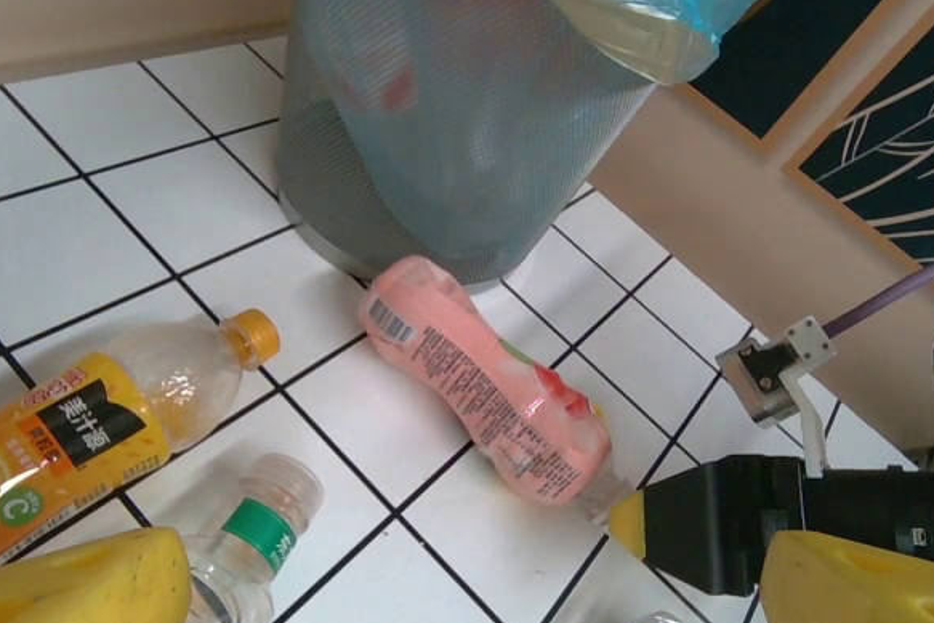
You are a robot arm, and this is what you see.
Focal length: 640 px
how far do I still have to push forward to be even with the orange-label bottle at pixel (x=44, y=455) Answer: Approx. 13.5 cm
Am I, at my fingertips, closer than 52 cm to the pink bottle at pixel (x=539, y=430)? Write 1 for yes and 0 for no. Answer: 1
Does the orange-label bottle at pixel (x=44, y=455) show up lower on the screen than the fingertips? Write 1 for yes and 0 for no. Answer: 0
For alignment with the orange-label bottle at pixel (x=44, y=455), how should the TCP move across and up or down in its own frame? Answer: 17.3 cm left / 8.6 cm down
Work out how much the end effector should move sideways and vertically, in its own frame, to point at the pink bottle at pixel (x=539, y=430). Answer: 3.7 cm right / 13.3 cm down
